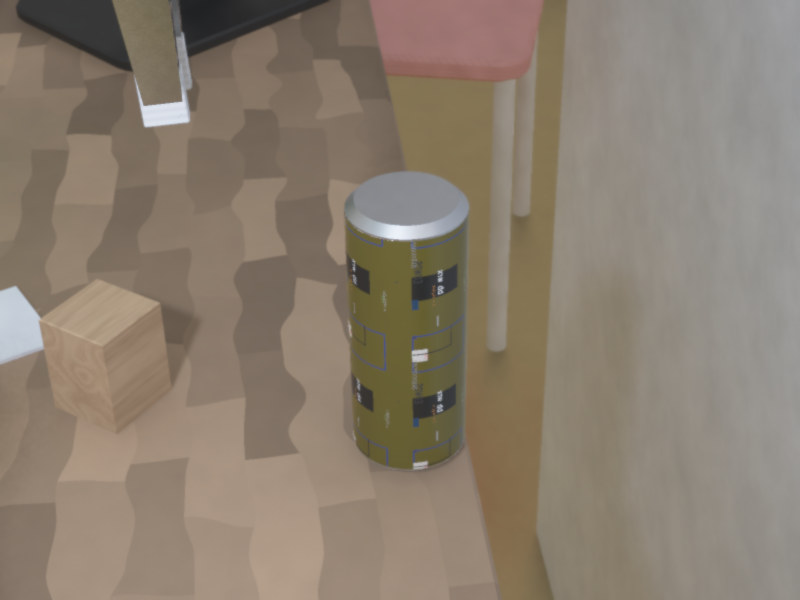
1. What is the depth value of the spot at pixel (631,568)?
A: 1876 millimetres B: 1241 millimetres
B
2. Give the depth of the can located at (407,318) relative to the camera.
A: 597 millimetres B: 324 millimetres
A
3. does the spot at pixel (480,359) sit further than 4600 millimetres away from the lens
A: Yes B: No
B
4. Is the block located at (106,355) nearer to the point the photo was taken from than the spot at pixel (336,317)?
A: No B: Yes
B
